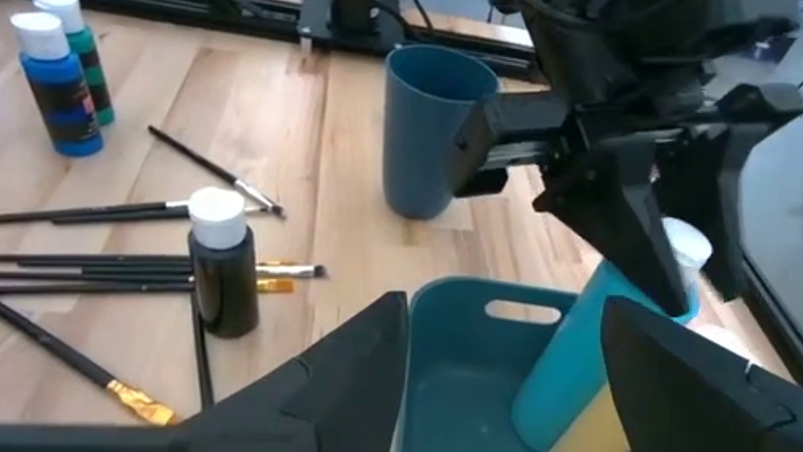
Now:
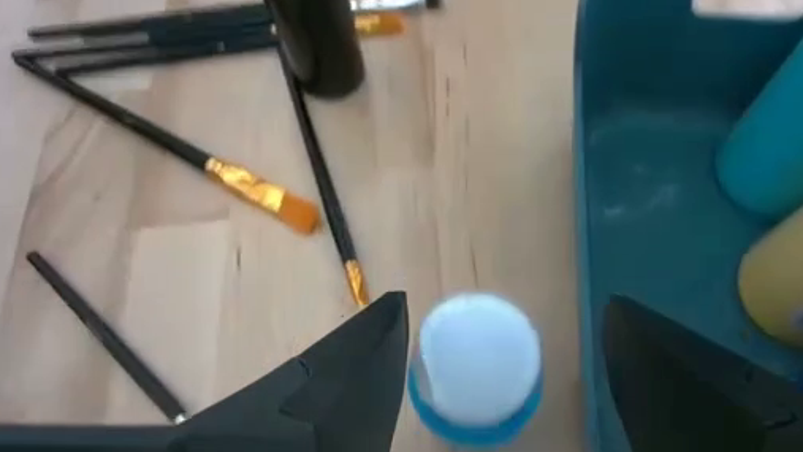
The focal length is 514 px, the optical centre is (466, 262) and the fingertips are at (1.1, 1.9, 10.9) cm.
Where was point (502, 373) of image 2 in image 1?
out of view
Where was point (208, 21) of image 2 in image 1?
[136, 265]
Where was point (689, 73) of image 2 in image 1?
[489, 348]
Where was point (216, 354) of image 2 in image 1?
out of view
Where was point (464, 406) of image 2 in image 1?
out of view
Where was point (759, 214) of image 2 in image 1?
[534, 451]
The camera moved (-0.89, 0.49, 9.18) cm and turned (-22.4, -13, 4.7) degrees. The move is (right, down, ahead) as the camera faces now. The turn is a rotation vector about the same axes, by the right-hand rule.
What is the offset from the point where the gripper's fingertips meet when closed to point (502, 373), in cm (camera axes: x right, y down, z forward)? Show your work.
Match in image 1: out of view, so can't triangulate
Depth ≈ 10.4 cm
Right of the camera = (x - centre x) · depth / focal length = (502 - 466) · 10.4 / 514 = 0.7 cm
Down from the camera = (y - centre y) · depth / focal length = (373 - 262) · 10.4 / 514 = 2.2 cm
Offset = (right, down, depth) - fingertips = (0.7, 2.2, 10.4) - (1.1, 1.9, 10.9) = (-0.4, 0.3, -0.5) cm
Is that point where the fingertips would close? yes
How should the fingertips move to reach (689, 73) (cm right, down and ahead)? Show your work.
Match in image 1: (489, 348)
Lens distortion: small
With the camera's turn undone = (489, 348) rotated by (22.4, 13, -4.7) degrees = (610, 136)
Disparity in x = 610 - 689 = -79 px
Pixels from centre = 610 - 466 = 144 px
Depth = (focal length · move right - pixels from centre · move ahead) / disparity = (514 · (-0.89) - 144 · 9.18) / (-79) = (-457.46 - 1321.92) / (-79) = -1779.38 / (-79) = 22.5 cm
Right of the camera = (x - centre x) · depth / focal length = (689 - 466) · 22.5 / 514 = 9.8 cm
Down from the camera = (y - centre y) · depth / focal length = (73 - 262) · 22.5 / 514 = -8.3 cm
Offset = (right, down, depth) - fingertips = (9.8, -8.3, 22.5) - (1.1, 1.9, 10.9) = (8.7, -10.2, 11.6) cm
Is that point where the fingertips would close? no
